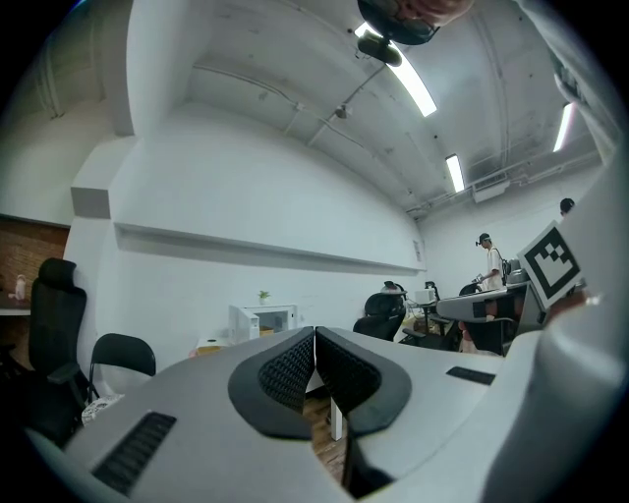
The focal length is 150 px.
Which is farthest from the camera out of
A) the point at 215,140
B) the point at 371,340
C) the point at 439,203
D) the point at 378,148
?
the point at 439,203

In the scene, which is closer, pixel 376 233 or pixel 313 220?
pixel 313 220

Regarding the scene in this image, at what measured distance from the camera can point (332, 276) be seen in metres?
1.73

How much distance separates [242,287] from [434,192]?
4.68 meters

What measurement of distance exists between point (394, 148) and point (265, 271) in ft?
9.41

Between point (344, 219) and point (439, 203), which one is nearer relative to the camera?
point (344, 219)

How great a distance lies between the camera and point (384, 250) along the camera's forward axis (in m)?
2.35

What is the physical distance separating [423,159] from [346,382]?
3615 mm

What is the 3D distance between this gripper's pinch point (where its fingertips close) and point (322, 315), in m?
1.55

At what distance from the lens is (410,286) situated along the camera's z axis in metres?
3.00

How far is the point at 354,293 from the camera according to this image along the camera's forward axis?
1.88m

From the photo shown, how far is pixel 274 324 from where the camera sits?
1016mm

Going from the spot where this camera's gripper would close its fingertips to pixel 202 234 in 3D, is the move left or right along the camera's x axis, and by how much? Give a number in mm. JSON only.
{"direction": "left", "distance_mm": 789}

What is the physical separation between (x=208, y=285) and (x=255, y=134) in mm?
1694

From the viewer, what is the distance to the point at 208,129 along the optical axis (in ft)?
3.52

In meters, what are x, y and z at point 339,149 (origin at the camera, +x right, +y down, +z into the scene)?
(0.420, -1.614, 2.047)

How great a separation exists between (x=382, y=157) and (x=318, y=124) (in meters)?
1.36

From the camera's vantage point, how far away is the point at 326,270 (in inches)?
67.11

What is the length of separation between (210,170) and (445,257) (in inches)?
203.60

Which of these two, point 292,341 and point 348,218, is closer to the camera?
point 292,341

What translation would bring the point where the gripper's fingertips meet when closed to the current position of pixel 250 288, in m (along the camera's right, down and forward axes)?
(-0.533, 0.252, 1.061)

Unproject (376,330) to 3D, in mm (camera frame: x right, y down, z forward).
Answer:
(429, 528, 883)

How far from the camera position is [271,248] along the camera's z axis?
4.207 feet

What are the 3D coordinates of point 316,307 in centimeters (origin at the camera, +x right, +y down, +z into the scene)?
(4.3, 58.9, 150.0)

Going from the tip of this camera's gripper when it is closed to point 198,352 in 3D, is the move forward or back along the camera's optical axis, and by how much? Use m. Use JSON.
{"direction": "forward", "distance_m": 0.407}

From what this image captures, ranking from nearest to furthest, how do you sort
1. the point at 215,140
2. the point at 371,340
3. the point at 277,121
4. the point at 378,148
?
the point at 371,340 < the point at 215,140 < the point at 277,121 < the point at 378,148

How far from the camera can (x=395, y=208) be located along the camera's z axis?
322.9cm
